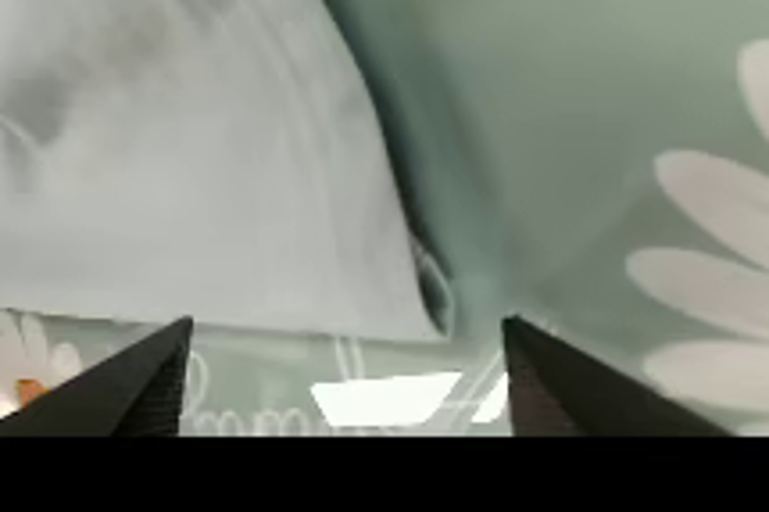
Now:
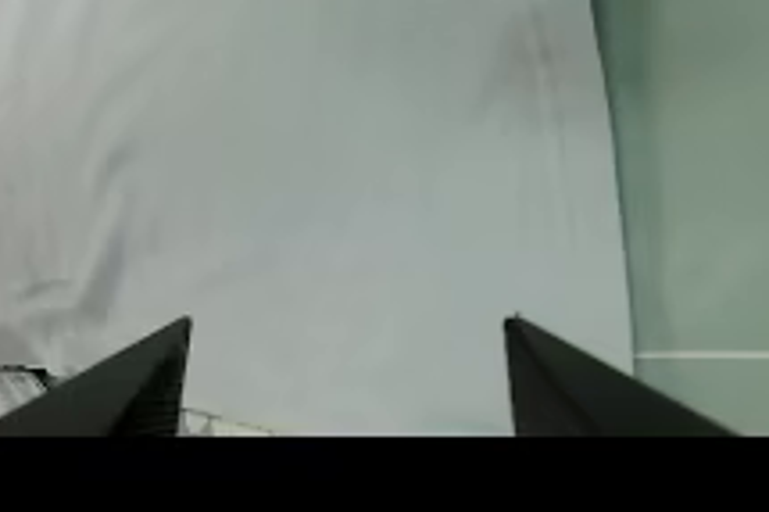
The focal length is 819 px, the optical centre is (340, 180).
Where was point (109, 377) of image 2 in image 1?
on the gripper
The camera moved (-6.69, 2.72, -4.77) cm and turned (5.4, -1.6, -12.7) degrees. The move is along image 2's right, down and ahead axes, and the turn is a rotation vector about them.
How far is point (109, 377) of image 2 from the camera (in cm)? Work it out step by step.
Same point in image 1: it moves with the camera, so can't triangulate
Estimated depth ≈ 15.6 cm
